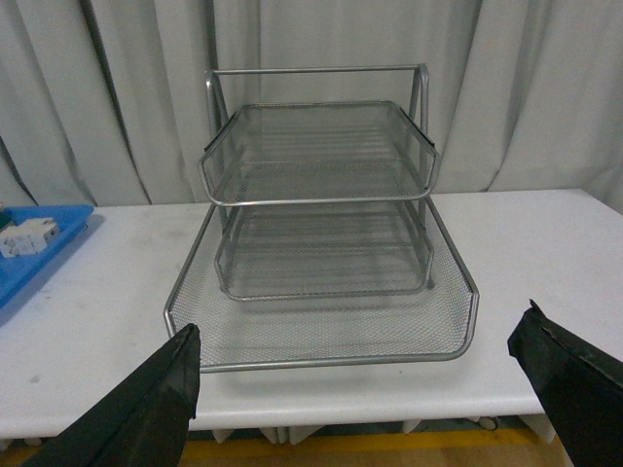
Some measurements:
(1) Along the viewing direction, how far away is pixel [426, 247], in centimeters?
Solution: Maybe 45.3 centimeters.
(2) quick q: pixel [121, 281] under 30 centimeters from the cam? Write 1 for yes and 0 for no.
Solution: 0
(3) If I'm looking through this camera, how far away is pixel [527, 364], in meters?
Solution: Its depth is about 0.097 meters.
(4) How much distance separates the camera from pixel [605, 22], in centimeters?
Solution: The depth is 58.9 centimeters.
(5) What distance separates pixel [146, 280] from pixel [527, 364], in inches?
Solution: Roughly 21.7 inches.
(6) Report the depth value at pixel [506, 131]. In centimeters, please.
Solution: Looks like 69.6 centimeters.
